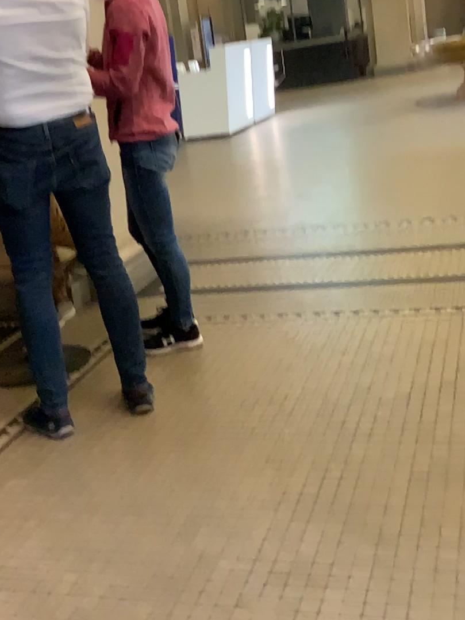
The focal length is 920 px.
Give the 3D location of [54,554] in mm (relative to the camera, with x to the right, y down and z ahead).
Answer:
(-434, 595, 2263)

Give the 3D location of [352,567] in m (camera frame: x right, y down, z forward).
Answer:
(0.26, 0.56, 2.06)

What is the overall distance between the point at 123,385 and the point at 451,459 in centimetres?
111

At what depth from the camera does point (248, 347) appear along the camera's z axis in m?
3.54

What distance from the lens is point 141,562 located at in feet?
7.16

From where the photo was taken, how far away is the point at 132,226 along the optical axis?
3522 millimetres

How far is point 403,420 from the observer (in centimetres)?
274

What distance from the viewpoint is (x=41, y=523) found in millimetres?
2418

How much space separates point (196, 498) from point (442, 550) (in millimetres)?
671

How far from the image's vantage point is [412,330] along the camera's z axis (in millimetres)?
3489

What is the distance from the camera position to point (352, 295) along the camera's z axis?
400 centimetres

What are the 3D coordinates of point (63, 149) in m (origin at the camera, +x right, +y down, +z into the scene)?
(-0.53, -0.50, 2.81)

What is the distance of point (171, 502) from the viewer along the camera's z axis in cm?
245

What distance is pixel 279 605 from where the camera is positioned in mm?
1954
